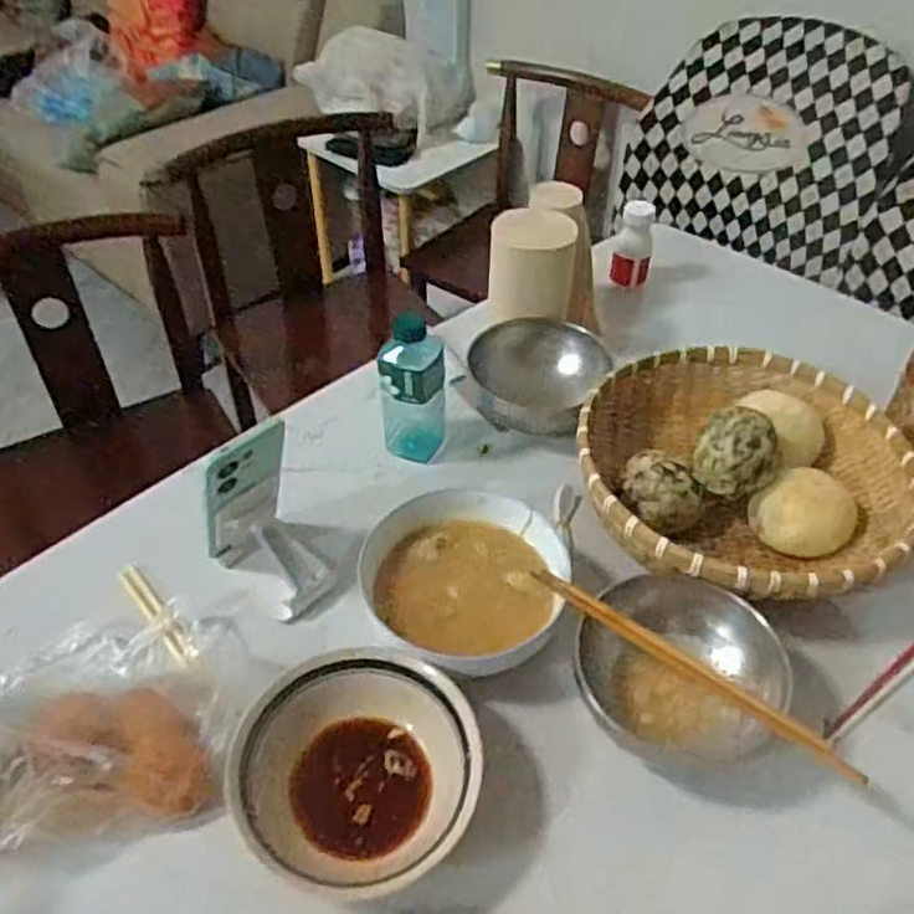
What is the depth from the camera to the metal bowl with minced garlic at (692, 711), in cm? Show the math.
Edge pixels: (573, 668), (792, 669)
Physical span parallel to the image plane ~ 16.7 cm
Apparent span = sqrt((792 - 573)**2 + (669 - 668)**2) = 219 px
Focal length ~ 800 px
Distance from the camera = focal length * physical span / apparent span = 800 * 16.7 / 219 = 61.0 cm
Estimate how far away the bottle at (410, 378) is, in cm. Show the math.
Edge pixels: (411, 312), (410, 461)
Physical span parallel to the image plane ~ 14.9 cm
Apparent span = sqrt((411 - 410)**2 + (461 - 312)**2) = 149 px
Distance from the camera = focal length * physical span / apparent span = 800 * 14.9 / 149 = 80.0 cm
